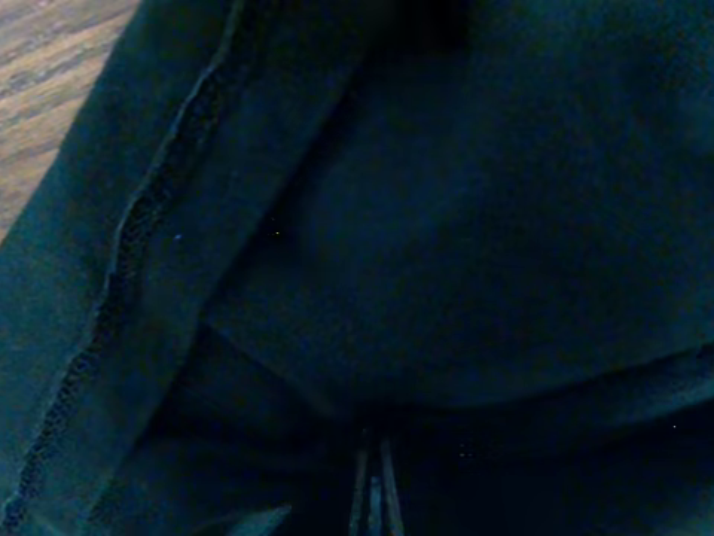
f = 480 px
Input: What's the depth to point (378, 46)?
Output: 8.2cm
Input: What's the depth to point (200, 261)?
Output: 9.5cm
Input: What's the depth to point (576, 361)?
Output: 8.8cm
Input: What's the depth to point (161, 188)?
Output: 9.1cm
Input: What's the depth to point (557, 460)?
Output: 9.3cm
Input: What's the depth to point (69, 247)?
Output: 9.6cm
